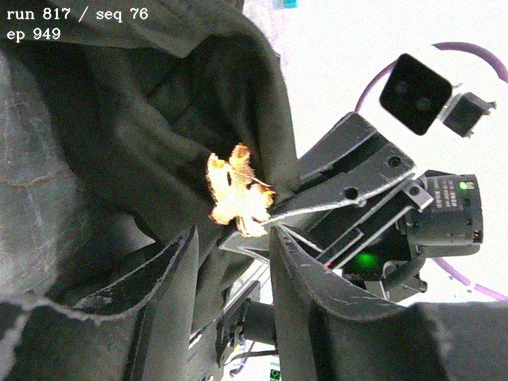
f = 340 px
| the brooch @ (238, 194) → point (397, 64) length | 5.4 inches |
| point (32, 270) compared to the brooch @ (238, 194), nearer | The brooch @ (238, 194) |
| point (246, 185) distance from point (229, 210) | 0.6 inches |
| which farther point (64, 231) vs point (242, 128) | Point (64, 231) |
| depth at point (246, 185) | 6.3 inches |
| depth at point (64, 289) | 8.3 inches |
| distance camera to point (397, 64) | 8.5 inches |
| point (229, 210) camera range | 6.2 inches |
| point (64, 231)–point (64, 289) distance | 1.5 inches |
